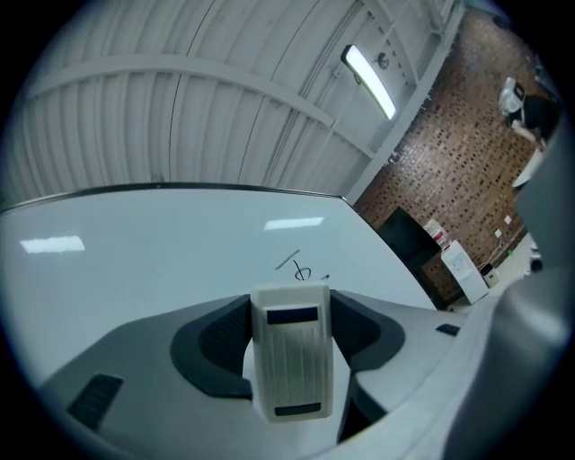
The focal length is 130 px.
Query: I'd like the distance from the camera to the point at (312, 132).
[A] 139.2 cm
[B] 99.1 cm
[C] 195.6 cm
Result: A
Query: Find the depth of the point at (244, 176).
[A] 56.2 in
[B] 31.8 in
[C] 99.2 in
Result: A
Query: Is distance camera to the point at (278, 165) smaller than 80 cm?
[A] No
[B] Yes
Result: A
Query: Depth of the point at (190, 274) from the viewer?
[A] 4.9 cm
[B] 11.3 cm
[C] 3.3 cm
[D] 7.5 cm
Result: B
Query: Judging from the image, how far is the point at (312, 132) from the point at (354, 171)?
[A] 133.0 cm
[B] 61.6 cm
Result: A
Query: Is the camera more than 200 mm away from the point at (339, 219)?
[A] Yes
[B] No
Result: A
